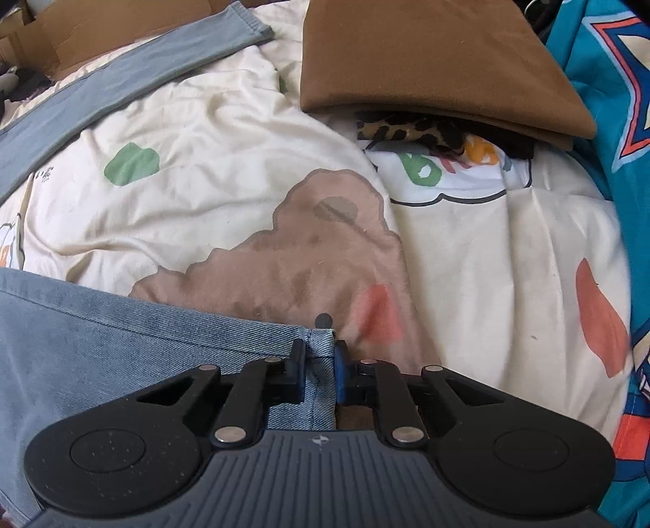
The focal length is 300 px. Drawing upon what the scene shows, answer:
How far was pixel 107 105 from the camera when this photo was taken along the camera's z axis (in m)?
0.28

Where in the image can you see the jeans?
[122, 358]

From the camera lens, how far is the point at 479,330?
0.556 feet

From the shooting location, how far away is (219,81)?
0.29m

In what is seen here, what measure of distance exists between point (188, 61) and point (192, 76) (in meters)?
0.04

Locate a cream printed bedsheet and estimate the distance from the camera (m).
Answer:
(224, 142), 0.240 m

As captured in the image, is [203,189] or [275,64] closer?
[203,189]

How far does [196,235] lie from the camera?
0.21 meters

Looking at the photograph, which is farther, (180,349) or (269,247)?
(269,247)

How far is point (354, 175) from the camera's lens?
0.666 feet

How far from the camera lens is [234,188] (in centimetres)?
21.5

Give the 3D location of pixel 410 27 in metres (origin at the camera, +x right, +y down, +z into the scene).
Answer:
(0.079, -0.215, 0.187)

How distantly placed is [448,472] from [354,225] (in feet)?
0.57

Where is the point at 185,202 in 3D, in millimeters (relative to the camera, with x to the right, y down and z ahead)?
(-104, -56, 212)

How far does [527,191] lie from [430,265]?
0.13 meters

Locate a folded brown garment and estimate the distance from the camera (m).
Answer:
[427,61], 0.187 m

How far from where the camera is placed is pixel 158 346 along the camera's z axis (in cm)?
15.2

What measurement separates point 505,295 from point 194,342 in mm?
193

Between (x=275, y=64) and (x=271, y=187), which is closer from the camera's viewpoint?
(x=271, y=187)

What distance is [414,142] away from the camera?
0.23m

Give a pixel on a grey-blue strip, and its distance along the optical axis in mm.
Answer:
[122,77], 314 mm
